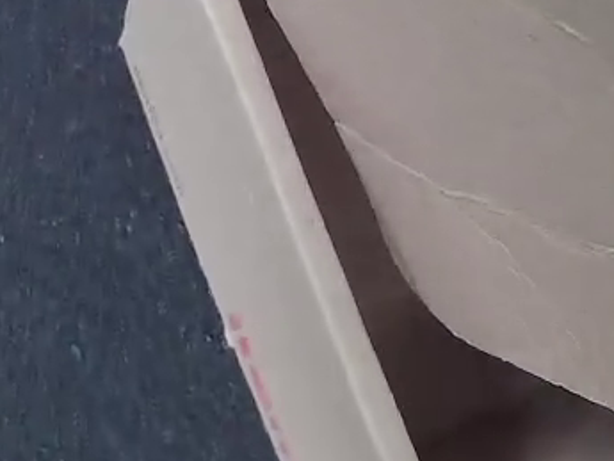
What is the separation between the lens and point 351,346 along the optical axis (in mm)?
152

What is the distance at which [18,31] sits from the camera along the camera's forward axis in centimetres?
23.3

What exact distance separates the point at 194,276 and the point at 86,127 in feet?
0.148

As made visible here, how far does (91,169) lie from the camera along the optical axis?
23.4 cm

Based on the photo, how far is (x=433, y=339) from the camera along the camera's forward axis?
23.8 centimetres

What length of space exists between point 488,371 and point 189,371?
0.074m

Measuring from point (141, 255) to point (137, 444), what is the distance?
46 millimetres

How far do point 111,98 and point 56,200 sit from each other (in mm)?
29

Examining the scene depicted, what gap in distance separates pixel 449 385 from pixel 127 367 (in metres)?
0.079

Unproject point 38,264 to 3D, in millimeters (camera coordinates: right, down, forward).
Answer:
(-64, 8, 228)

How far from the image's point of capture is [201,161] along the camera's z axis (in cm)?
19.8

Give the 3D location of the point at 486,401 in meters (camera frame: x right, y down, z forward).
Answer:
(0.045, 0.043, 0.238)

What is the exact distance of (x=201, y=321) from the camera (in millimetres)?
237

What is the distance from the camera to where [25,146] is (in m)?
0.231

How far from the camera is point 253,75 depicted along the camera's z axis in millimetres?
158

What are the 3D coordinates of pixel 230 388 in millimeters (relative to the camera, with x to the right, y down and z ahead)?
(-19, 39, 237)

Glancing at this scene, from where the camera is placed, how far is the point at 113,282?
0.762ft
